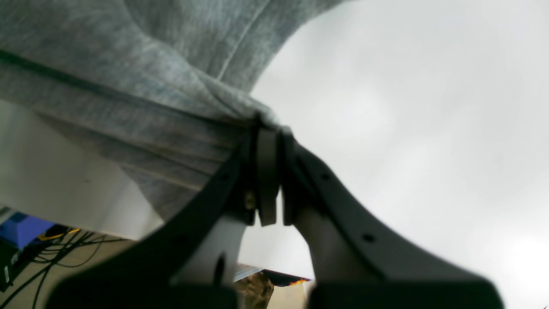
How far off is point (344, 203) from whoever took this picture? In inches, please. Its depth is about 2.8 inches.
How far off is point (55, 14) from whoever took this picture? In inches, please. Its depth is about 3.8 inches.
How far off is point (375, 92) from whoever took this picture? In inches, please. Its depth is about 5.5 inches.
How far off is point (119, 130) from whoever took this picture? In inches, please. Its depth is about 4.5 inches.
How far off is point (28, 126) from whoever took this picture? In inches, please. Its depth is about 4.8 inches.
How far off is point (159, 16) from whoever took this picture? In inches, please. Its depth is about 4.1 inches.
